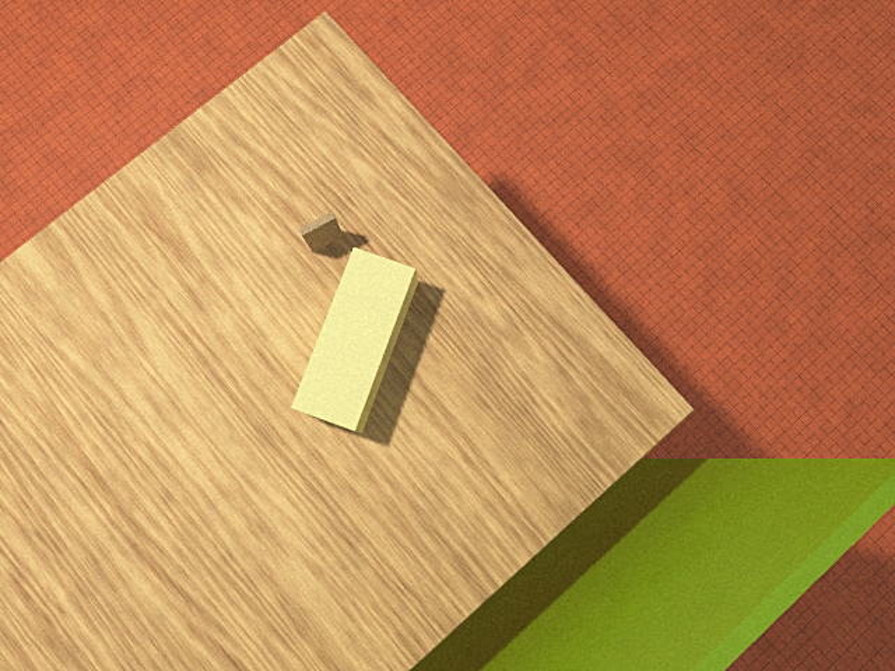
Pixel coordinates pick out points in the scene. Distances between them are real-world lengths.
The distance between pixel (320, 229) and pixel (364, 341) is 182 mm.
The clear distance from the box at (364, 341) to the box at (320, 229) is 50 mm.
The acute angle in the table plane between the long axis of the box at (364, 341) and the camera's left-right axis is 70 degrees.
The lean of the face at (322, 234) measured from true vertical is 1 degree.
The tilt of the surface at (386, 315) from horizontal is 0 degrees.
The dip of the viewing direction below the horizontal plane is 80 degrees.
